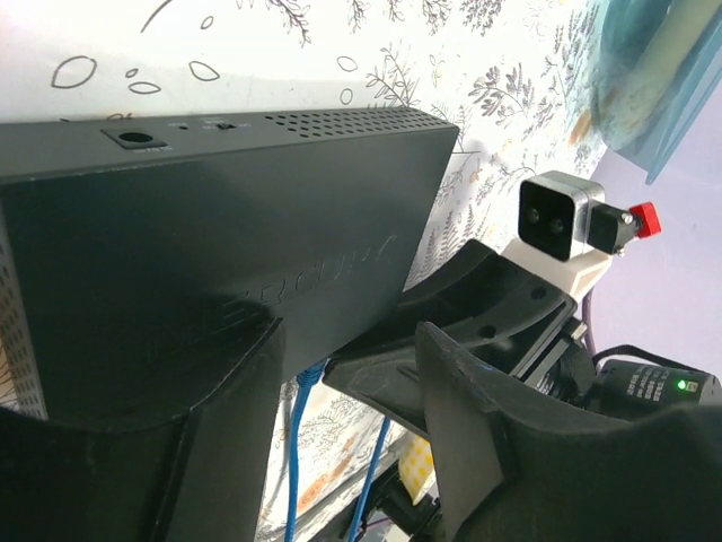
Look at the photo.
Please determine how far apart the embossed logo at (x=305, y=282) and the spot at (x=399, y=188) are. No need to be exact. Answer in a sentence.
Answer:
The segment joining the embossed logo at (x=305, y=282) and the spot at (x=399, y=188) has a length of 52 mm.
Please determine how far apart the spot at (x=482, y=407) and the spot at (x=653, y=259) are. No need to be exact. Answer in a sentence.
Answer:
A straight line from the spot at (x=482, y=407) to the spot at (x=653, y=259) would be 720 mm long.
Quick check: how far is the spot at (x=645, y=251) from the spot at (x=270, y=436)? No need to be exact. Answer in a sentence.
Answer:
As the crow flies, the spot at (x=645, y=251) to the spot at (x=270, y=436) is 711 mm.
